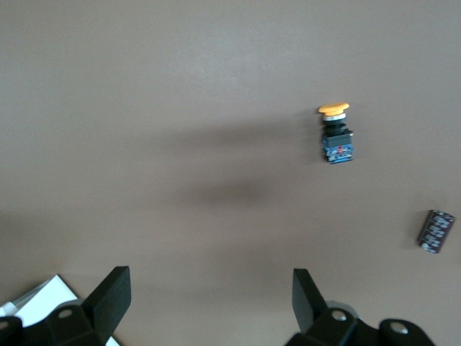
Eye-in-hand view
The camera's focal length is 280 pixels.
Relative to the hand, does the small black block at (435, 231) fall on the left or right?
It's right for the small black block at (435, 231).

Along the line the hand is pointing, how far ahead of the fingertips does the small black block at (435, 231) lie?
About 25.1cm along the axis.

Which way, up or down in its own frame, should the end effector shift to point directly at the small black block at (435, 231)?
Move down.

